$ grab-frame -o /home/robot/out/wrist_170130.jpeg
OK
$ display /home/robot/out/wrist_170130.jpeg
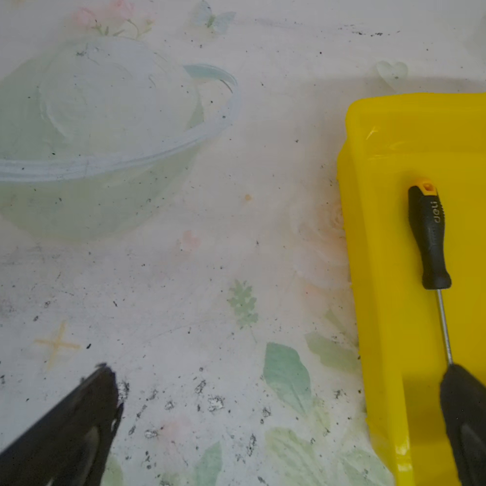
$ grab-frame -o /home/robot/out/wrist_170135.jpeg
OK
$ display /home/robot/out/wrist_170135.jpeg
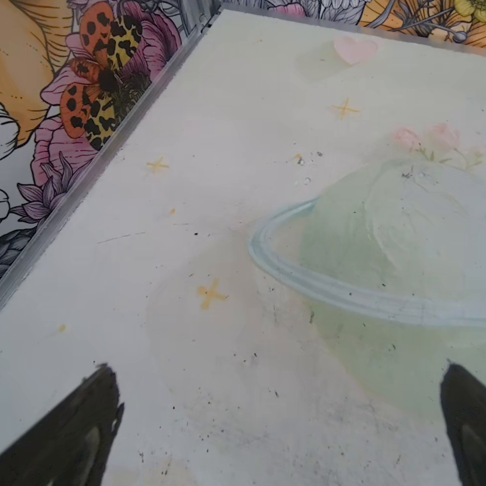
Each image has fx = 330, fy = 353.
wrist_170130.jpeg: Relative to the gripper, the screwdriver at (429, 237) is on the right.
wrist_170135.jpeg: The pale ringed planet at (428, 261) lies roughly 201 mm from the fingertips.
